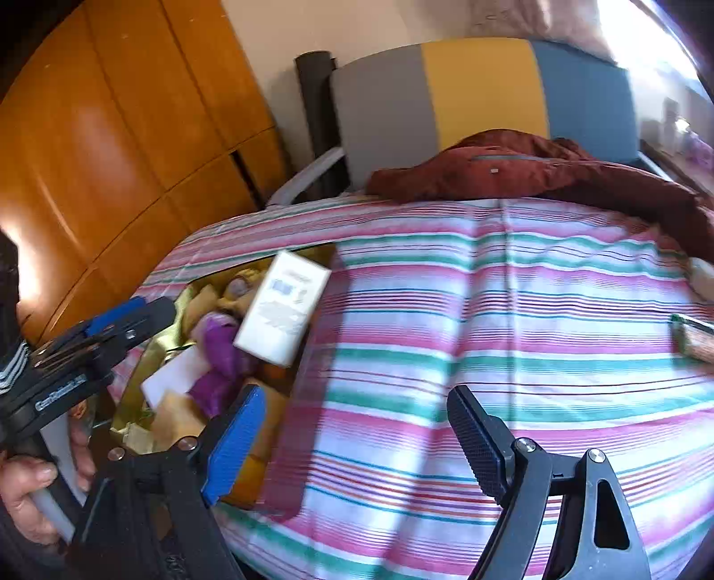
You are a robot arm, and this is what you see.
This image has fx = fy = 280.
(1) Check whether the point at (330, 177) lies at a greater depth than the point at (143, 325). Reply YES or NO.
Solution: YES
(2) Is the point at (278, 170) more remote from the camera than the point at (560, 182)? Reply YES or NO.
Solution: YES
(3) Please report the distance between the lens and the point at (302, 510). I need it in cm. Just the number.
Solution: 16.5
